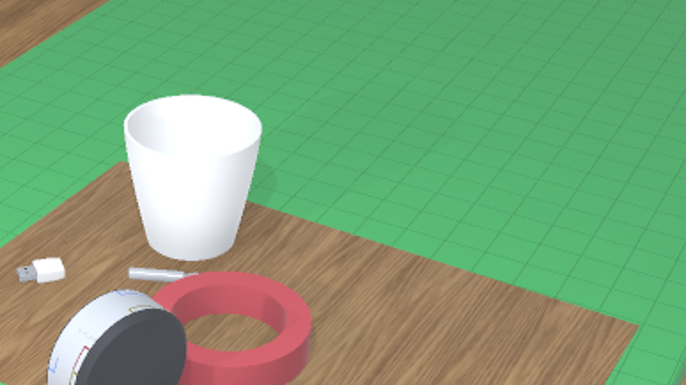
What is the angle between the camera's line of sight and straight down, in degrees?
60
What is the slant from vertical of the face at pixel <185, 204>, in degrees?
10
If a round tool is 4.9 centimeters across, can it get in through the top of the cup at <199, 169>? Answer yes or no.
Yes
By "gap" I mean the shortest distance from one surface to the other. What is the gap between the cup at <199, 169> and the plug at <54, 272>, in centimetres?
6.8
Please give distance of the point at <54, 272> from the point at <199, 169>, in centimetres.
12.6
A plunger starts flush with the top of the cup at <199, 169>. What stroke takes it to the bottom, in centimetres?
8.8
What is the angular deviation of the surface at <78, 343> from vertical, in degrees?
45
